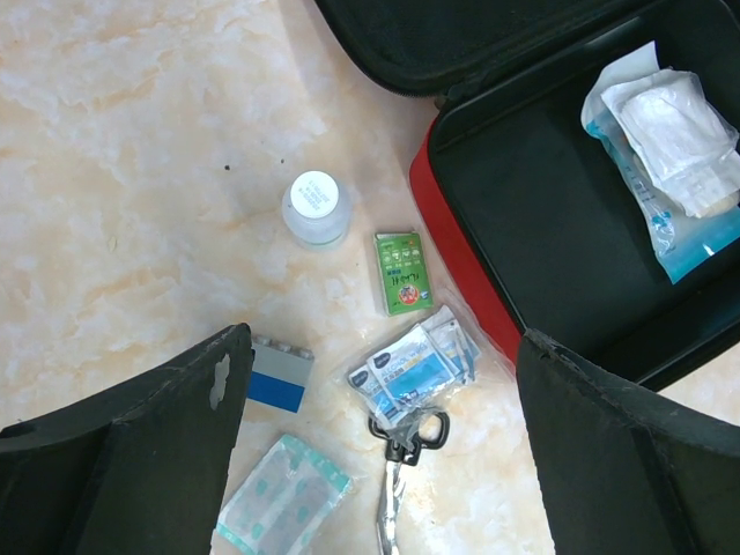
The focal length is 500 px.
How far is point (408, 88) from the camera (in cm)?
31.4
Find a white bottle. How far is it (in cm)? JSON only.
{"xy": [315, 199], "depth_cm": 29.5}
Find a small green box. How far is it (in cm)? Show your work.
Pixel: (406, 288)
Edges: (397, 234), (410, 311)
Size in the image = sqrt((410 - 397)^2 + (311 - 234)^2) = 78 px
Physical size ≈ 5.9 cm
Distance from the camera = focal length * physical size / size in the image = 500 * 5.9 / 78 = 37.8 cm
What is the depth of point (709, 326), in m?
0.342
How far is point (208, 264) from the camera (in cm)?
38.4
